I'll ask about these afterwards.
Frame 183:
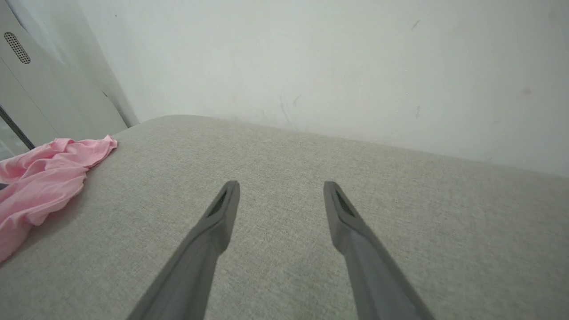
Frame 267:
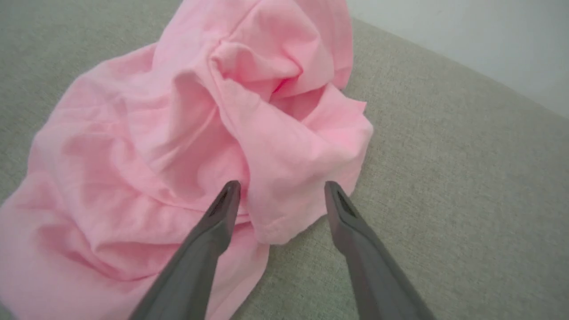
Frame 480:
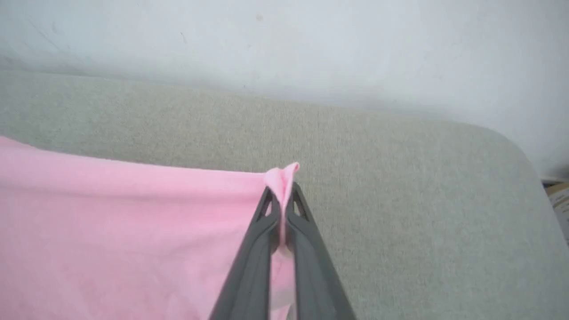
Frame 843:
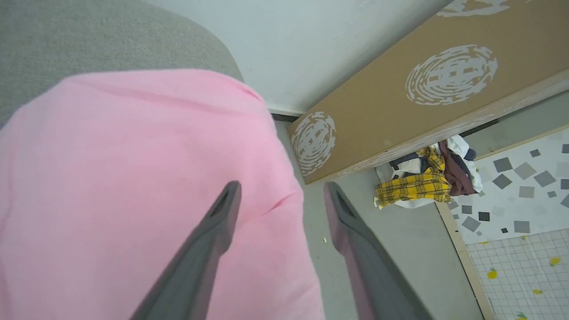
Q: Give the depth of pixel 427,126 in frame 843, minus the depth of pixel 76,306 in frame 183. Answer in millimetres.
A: 382 mm
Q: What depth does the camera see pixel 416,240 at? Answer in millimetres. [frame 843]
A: 1166 mm
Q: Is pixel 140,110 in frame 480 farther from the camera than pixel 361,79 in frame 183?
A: no
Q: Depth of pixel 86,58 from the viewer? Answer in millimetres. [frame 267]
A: 187 mm
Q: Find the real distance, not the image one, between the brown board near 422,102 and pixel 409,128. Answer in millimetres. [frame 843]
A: 69 mm
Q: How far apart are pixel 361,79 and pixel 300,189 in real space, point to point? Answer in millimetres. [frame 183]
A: 261 mm
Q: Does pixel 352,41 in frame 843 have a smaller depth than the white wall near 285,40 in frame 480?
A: no
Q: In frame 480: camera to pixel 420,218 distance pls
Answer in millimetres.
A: 240 mm
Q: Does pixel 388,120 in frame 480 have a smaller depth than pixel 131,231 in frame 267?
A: no
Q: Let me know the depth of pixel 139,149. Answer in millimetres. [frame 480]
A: 247 mm
